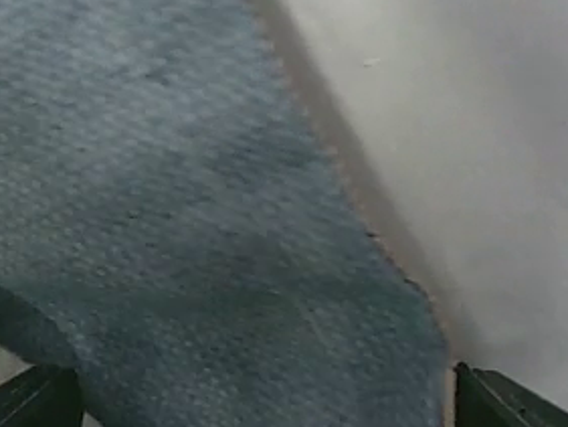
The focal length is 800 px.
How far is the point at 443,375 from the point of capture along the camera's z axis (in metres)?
0.139

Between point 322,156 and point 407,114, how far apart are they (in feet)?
0.050

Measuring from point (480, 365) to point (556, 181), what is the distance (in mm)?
37

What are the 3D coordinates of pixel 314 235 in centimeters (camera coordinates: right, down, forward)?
(0.5, 0.4, 13.2)

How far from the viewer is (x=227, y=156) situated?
12.8 centimetres

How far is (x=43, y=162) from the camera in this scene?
0.134 m

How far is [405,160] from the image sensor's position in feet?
0.432

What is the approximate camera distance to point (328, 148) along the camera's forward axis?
133 millimetres

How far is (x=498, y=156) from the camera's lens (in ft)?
0.422

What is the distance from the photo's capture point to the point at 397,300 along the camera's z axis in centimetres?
13.6

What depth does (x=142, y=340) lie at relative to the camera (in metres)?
0.149

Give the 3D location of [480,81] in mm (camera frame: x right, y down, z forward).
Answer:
(30, -20, 125)

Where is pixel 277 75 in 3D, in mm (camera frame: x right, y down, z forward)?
(-1, -20, 123)

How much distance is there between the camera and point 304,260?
0.134m

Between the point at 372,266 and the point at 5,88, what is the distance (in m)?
0.067

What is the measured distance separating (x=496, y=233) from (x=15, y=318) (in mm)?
91

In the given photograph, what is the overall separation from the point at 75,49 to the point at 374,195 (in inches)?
2.11
